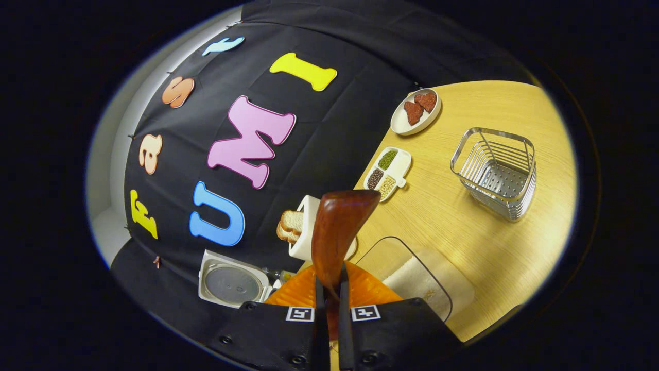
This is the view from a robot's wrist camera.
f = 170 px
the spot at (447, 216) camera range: 22 centimetres
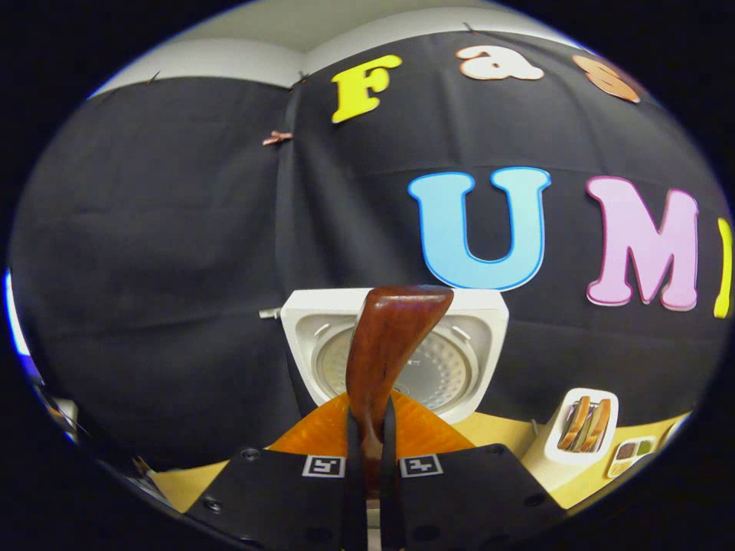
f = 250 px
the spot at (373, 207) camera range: 63 centimetres
